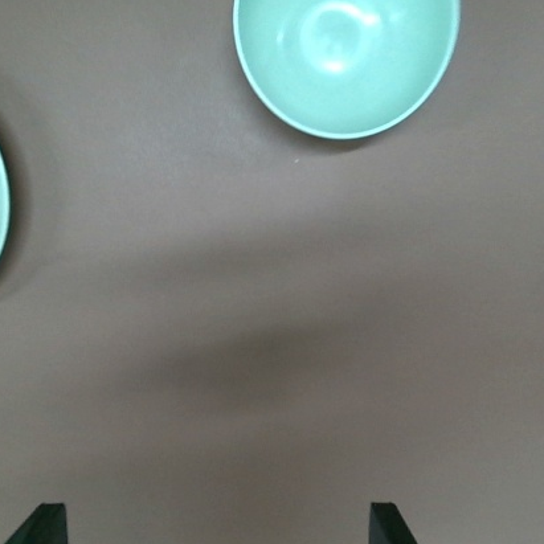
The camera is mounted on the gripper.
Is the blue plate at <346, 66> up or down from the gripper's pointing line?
up
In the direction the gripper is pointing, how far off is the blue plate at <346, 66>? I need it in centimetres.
20.2
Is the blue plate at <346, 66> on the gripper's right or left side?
right
